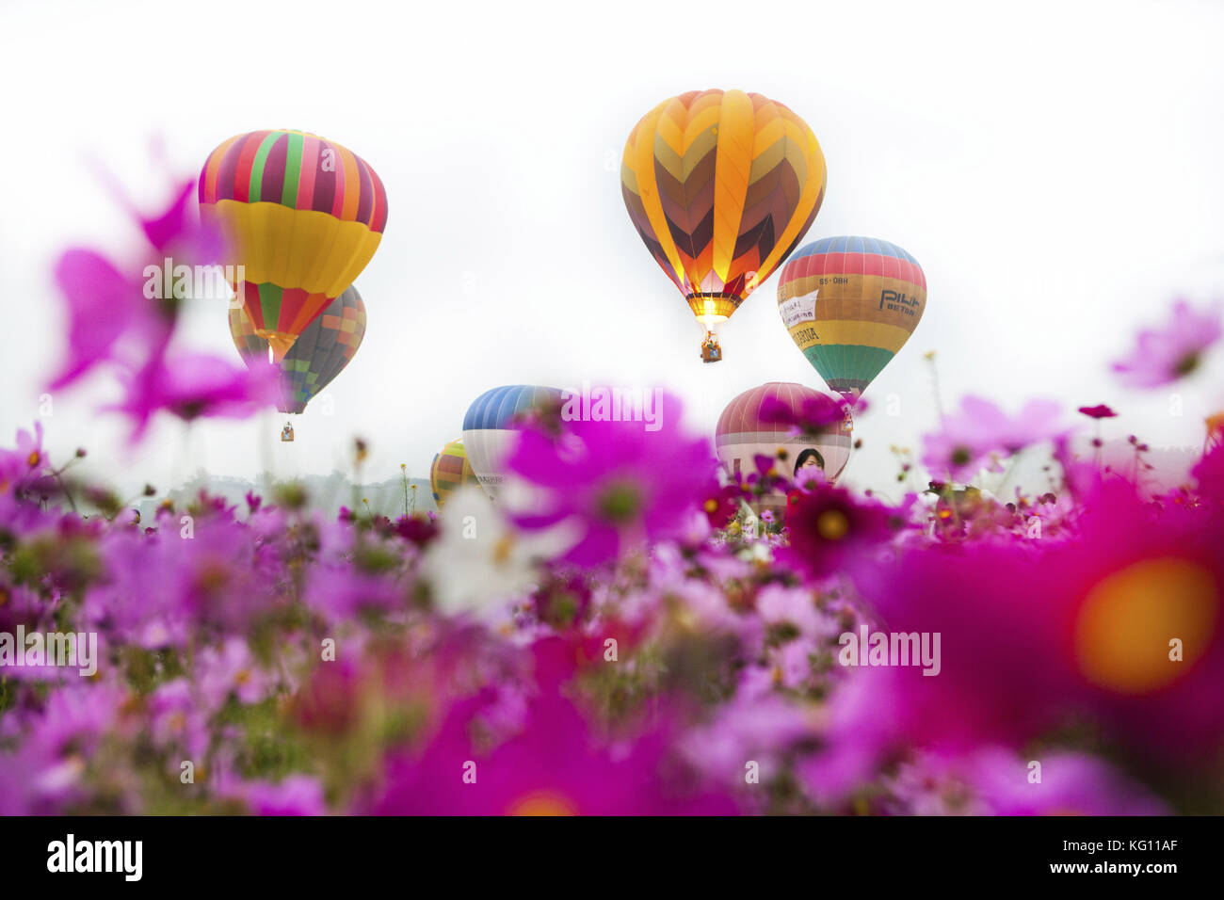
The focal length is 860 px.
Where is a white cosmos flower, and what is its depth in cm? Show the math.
Position in the image: (485, 554)
Opposite edges: (421, 569), (576, 534)
Size in pixels = sqrt((576 - 421)^2 + (569 - 534)^2) = 159 px
Physical size ≈ 6.1 cm
Depth = focal length * physical size / size in pixels = 860 * 6.1 / 159 = 33.0 cm
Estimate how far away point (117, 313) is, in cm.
30.5
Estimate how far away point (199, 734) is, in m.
0.326
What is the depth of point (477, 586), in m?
0.322
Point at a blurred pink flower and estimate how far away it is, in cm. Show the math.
Position in the image: (616, 481)
Opposite edges: (513, 469), (714, 469)
Size in pixels = 714 - 513 = 201 px
Physical size ≈ 8.1 cm
Depth = focal length * physical size / size in pixels = 860 * 8.1 / 201 = 34.7 cm
